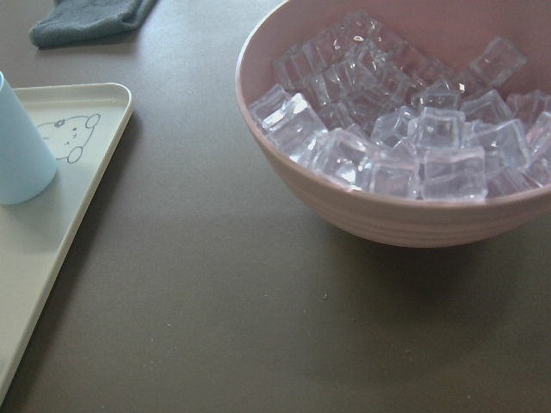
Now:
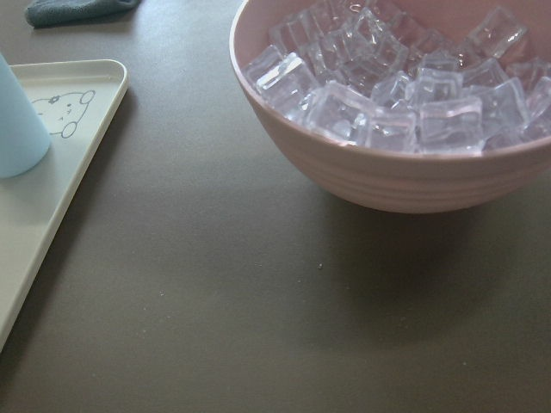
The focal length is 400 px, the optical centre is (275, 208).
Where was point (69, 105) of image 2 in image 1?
[74, 129]
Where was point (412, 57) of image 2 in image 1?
[414, 84]
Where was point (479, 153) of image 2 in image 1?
[483, 201]
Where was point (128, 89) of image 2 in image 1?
[133, 112]
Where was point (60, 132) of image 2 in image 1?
[66, 157]
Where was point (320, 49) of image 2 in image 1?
[324, 79]
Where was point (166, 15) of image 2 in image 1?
[169, 36]
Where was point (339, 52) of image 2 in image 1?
[342, 84]
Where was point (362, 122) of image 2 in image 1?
[368, 166]
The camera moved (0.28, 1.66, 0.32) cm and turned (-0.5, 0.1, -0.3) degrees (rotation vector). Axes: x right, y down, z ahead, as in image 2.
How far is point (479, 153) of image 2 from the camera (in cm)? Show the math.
In image 1: (483, 201)
Lens distortion: small
With the camera's turn undone = (483, 201) rotated by (0.5, -0.1, 0.3) degrees = (482, 199)
Parallax in y = 199 - 153 = 46 px
Pixels from centre = 199 - 208 = -9 px
Depth = (focal length * move down - pixels from centre * move ahead) / parallax = (400 * 1.66 - (-9) * 0.32) / 46 = (664 - (-2.88)) / 46 = 666.88 / 46 = 14.5 cm
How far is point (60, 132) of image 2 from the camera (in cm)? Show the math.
In image 1: (66, 157)
Lens distortion: small
With the camera's turn undone = (66, 157) rotated by (0.5, -0.1, 0.3) degrees = (65, 152)
Parallax in y = 152 - 132 = 20 px
Pixels from centre = 152 - 208 = -56 px
Depth = (focal length * move down - pixels from centre * move ahead) / parallax = (400 * 1.66 - (-56) * 0.32) / 20 = (664 - (-17.92)) / 20 = 681.92 / 20 = 34.1 cm
